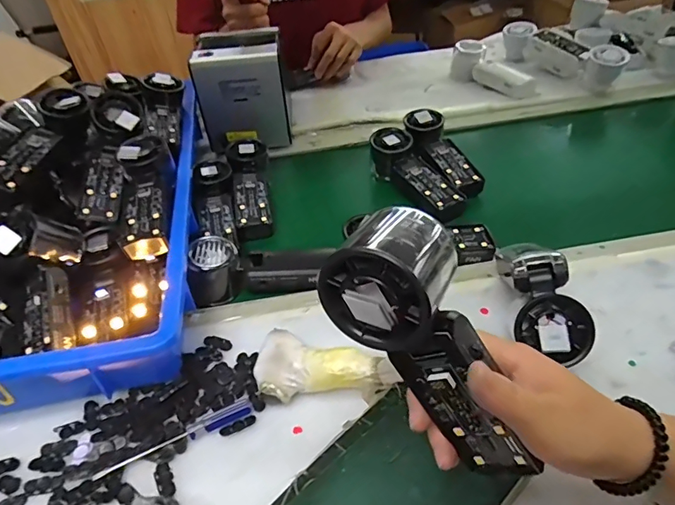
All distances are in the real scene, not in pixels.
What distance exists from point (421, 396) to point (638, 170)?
92.1 centimetres

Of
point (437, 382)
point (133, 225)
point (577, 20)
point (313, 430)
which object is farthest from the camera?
point (577, 20)

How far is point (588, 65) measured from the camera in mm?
771

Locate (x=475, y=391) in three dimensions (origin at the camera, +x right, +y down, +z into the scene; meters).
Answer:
(0.064, 0.065, 0.217)

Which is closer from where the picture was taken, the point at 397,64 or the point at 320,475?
the point at 320,475

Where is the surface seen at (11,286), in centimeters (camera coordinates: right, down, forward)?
(-31.2, 3.2, 44.6)

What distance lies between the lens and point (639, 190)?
0.985 metres

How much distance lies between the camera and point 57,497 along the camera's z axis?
35.1 centimetres

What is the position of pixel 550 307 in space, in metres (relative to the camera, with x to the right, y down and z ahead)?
(0.169, 0.043, 0.370)

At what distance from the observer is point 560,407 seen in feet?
0.773

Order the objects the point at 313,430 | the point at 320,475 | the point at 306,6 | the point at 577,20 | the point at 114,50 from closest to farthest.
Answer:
the point at 320,475
the point at 313,430
the point at 577,20
the point at 306,6
the point at 114,50

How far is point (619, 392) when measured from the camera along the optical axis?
0.380 m

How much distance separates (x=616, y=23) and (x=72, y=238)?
0.981 meters

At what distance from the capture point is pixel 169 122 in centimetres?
62.4

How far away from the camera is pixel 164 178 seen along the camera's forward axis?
1.728 ft

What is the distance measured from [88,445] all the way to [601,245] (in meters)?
0.538

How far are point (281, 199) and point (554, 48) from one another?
0.533m

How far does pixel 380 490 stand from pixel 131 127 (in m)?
0.488

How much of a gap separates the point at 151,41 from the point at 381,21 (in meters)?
1.314

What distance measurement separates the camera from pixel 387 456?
33.3 cm

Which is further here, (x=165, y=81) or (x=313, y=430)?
(x=165, y=81)

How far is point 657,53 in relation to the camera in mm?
831

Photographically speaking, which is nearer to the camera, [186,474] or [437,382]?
[437,382]
